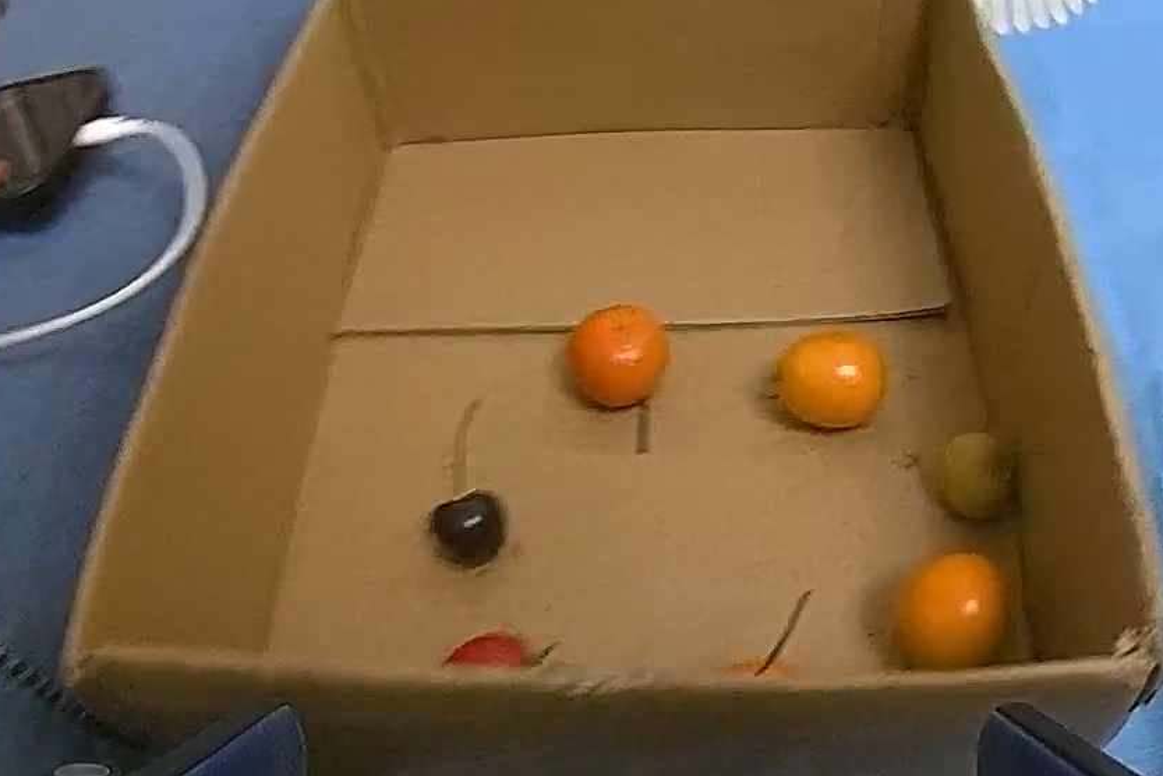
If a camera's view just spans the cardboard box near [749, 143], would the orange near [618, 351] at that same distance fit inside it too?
Yes

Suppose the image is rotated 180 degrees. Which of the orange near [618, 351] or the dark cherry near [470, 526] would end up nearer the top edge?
The dark cherry

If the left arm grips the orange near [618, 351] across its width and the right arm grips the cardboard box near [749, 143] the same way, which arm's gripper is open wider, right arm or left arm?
Right arm

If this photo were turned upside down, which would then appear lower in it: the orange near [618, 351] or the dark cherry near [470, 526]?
The orange

